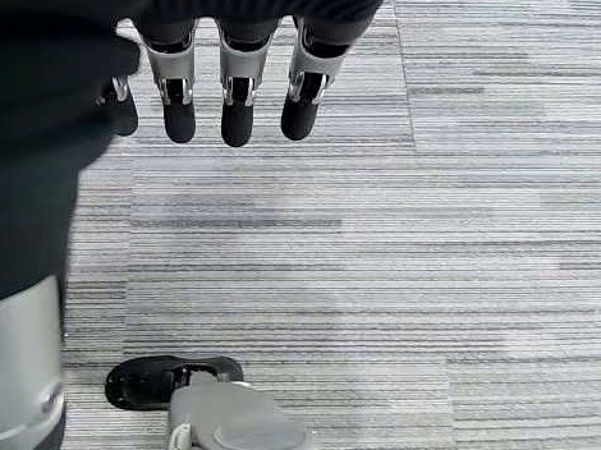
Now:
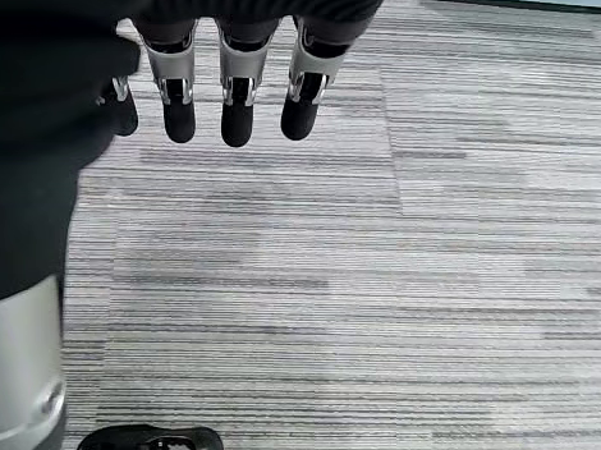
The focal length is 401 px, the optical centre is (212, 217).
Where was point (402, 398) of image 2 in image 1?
[415, 327]
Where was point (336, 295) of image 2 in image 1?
[350, 233]
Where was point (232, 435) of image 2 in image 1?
[251, 364]
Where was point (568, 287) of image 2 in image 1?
[586, 218]
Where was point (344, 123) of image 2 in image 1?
[358, 62]
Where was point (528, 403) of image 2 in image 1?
[543, 330]
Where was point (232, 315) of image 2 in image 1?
[247, 254]
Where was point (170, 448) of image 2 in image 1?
[193, 373]
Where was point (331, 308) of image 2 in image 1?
[345, 246]
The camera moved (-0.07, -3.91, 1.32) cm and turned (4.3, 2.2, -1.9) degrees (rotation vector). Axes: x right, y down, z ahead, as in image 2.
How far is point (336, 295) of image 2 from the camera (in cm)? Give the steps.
Same point in image 1: (350, 233)
Lens distortion: small
Without the rotation = (350, 233) rotated by (-4.3, -2.2, 1.9) degrees = (333, 267)
Shift in y = 267 - 295 = -28 px
Pixels from centre = 267 - 217 = 50 px
Depth = (focal length × move down - pixels from centre × move ahead) / shift = (401 × (-3.91) - 50 × 1.32) / (-28) = (-1567.91 - 66) / (-28) = -1633.91 / (-28) = 58.4 cm
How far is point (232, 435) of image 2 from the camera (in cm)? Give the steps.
Same point in image 1: (251, 364)
Lens distortion: small
Without the rotation = (251, 364) rotated by (-4.3, -2.2, 1.9) degrees = (231, 400)
Shift in y = 400 - 435 = -35 px
Pixels from centre = 400 - 217 = 183 px
Depth = (focal length × move down - pixels from centre × move ahead) / shift = (401 × (-3.91) - 183 × 1.32) / (-35) = (-1567.91 - 241.56) / (-35) = -1809.47 / (-35) = 51.7 cm
